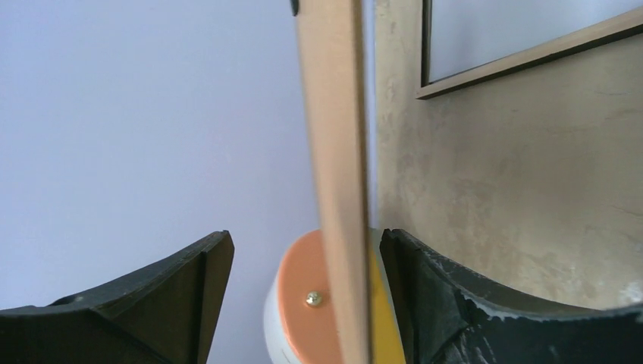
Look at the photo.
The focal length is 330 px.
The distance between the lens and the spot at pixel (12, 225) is 20.3 inches.
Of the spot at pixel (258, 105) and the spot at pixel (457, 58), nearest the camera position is the spot at pixel (457, 58).
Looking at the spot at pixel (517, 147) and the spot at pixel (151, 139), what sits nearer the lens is the spot at pixel (517, 147).
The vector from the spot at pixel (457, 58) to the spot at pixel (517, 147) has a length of 6.7 inches.
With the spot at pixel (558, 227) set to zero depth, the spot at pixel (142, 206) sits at 9.2 inches.
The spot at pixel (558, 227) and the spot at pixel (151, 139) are 24.4 inches apart.
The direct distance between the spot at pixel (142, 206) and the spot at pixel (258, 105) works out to 11.2 inches.
